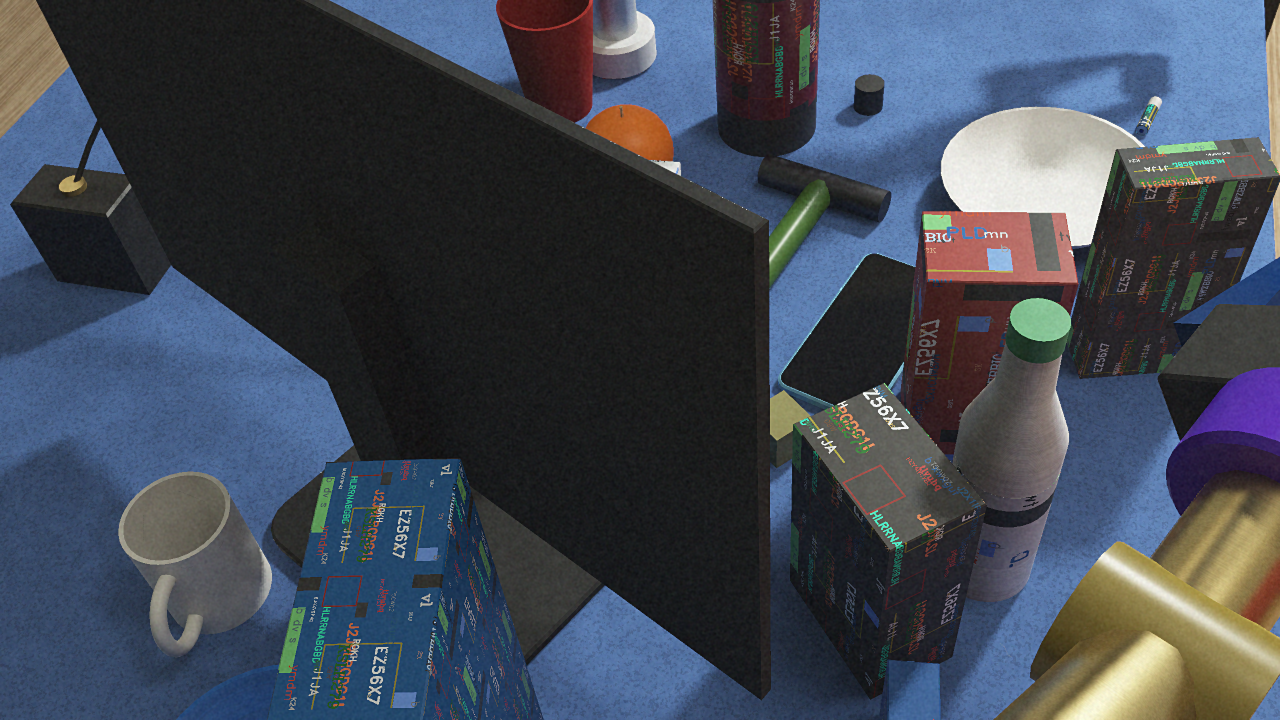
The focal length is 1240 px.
- the cup @ (552, 52) z distance from camera: 106.7 centimeters
- point-to-point distance the monitor @ (468, 296)–the box @ (975, 304): 32.5 centimeters
- the cap @ (868, 94) depth value: 109.5 centimeters
- the box @ (975, 304) distance from viewpoint: 74.1 centimeters
- depth reading for the spot at pixel (84, 283): 104.4 centimeters
